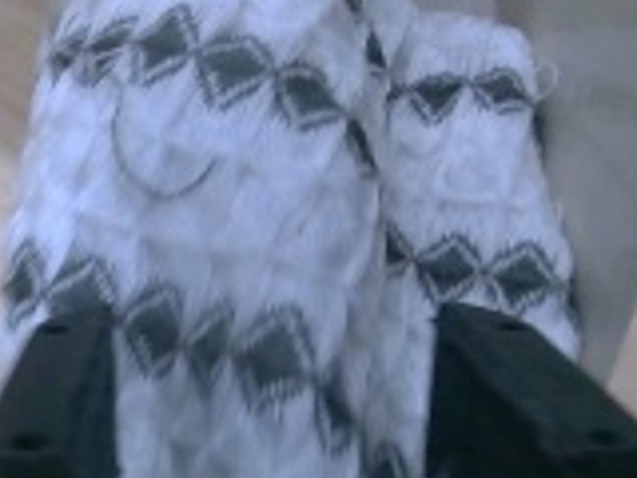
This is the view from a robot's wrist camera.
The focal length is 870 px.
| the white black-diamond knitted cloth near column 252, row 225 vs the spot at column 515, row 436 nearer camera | The spot at column 515, row 436. |
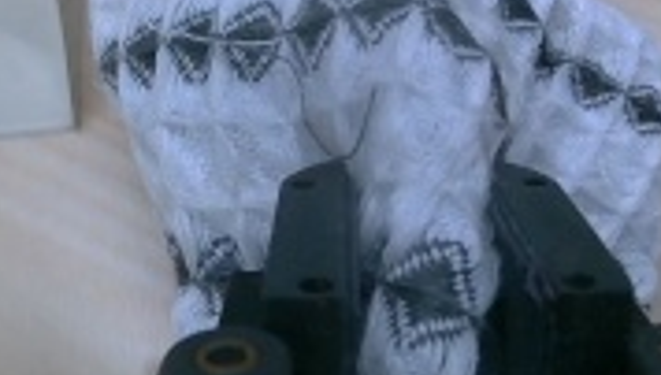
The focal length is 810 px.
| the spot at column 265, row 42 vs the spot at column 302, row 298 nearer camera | The spot at column 302, row 298. |
